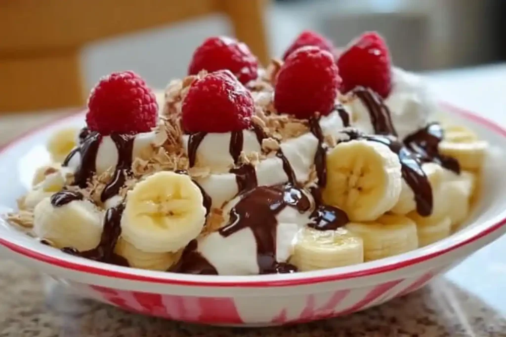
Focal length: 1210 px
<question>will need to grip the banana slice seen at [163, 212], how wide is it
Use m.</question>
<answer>0.030 m</answer>
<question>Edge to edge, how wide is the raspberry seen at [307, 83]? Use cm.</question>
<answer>2.4 cm</answer>
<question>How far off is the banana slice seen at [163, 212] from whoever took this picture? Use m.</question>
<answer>0.413 m</answer>
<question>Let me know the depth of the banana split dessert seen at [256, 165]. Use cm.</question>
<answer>43.3 cm</answer>
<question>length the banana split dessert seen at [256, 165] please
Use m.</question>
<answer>0.173 m</answer>
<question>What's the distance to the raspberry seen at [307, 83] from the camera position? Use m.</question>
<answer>0.456 m</answer>
